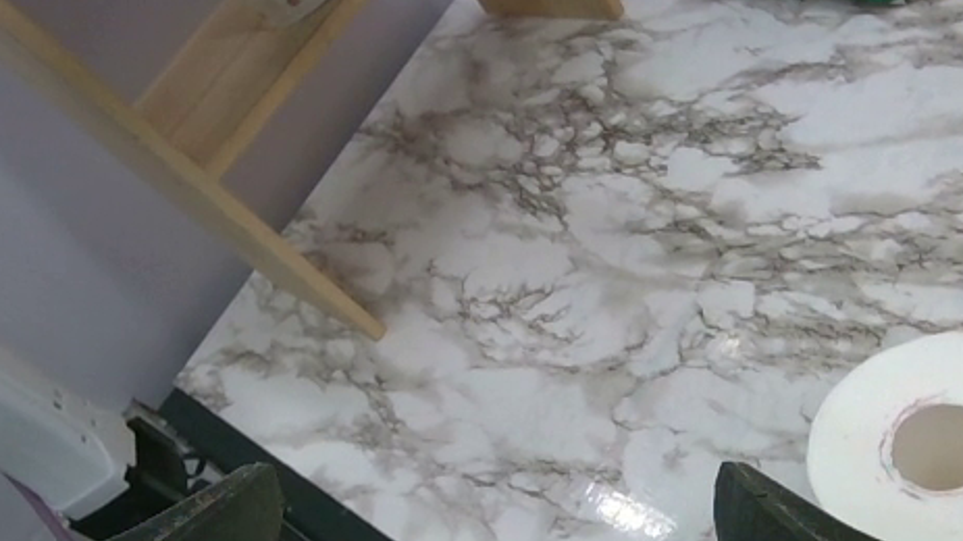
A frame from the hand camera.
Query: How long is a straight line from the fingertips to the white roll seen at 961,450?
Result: 26.3 cm
